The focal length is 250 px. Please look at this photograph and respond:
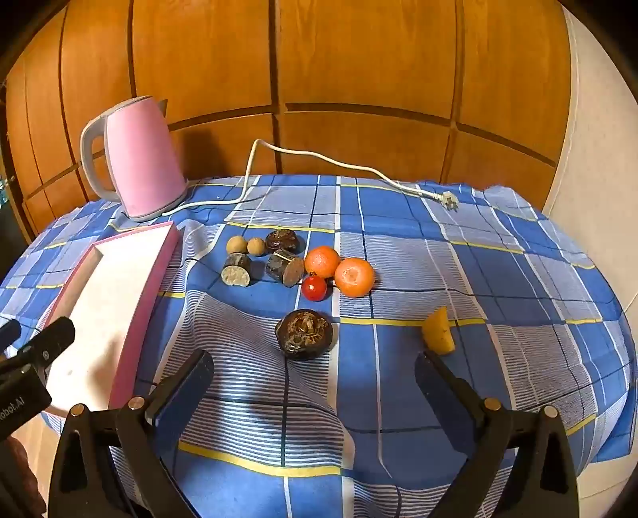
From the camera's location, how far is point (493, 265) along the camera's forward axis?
299 millimetres

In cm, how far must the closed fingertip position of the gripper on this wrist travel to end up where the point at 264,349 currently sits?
8.5

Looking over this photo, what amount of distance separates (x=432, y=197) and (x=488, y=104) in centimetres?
29.4

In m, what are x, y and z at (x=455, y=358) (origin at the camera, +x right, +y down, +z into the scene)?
(0.136, 0.077, 0.198)

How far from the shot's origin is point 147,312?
221 millimetres

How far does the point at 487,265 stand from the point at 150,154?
591mm

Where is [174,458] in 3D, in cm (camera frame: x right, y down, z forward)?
(-10.9, 14.1, 13.0)

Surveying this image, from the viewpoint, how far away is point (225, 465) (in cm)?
13.0

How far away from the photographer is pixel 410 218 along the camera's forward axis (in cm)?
38.5

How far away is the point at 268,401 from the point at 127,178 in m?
0.452

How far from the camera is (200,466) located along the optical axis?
128 millimetres

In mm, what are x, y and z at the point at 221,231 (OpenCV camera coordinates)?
(-138, -69, 344)

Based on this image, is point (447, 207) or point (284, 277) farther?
point (447, 207)

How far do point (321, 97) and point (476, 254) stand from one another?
1.373ft

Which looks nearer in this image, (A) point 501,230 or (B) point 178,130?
(A) point 501,230

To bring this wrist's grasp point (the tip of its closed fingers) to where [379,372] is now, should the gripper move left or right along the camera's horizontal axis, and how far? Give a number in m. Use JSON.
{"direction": "right", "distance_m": 0.055}

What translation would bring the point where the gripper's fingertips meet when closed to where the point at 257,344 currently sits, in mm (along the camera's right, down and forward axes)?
(-49, 21, 72)

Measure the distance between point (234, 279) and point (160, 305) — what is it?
0.096 metres

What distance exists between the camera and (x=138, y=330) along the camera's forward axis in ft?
0.644

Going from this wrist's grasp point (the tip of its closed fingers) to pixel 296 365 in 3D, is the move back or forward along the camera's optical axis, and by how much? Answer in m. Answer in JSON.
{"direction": "forward", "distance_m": 0.071}

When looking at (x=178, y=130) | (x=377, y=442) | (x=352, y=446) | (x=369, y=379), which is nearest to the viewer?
(x=352, y=446)

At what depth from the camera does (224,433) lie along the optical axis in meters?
0.138

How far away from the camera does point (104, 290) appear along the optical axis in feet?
0.848

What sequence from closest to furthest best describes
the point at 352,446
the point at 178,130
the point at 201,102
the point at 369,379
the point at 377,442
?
the point at 352,446, the point at 377,442, the point at 369,379, the point at 201,102, the point at 178,130

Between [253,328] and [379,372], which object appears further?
[253,328]

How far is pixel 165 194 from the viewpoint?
1.280ft

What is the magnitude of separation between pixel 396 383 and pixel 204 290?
204mm
